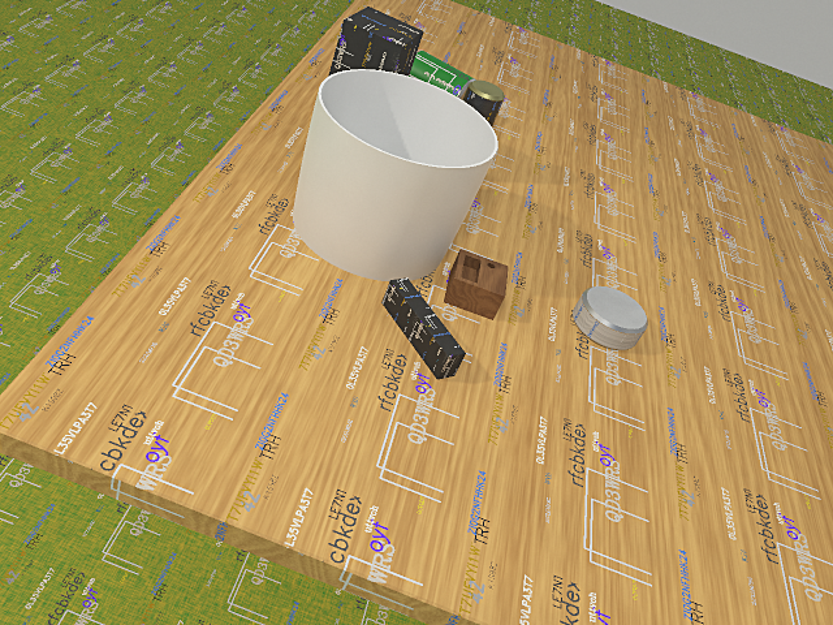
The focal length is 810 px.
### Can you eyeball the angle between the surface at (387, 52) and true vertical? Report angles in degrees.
0 deg

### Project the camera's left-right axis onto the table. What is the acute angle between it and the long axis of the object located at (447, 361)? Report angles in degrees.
58 deg

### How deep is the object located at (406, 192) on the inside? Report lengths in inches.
6.3 inches

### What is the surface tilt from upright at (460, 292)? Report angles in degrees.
0 deg

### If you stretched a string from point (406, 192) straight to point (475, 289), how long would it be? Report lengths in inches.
5.9 inches

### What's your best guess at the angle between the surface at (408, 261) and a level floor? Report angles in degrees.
86 deg

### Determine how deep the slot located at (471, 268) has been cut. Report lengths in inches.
0.6 inches

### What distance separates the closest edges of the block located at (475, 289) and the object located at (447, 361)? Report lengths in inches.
2.2 inches

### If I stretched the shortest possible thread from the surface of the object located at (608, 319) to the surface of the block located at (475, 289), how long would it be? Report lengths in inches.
3.8 inches

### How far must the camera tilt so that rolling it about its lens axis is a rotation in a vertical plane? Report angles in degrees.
37 deg

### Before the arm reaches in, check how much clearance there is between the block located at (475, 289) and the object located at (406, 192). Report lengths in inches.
0.5 inches

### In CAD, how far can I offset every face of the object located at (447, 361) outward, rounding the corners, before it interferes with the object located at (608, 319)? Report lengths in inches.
8.2 inches

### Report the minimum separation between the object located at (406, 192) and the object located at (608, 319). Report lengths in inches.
6.7 inches

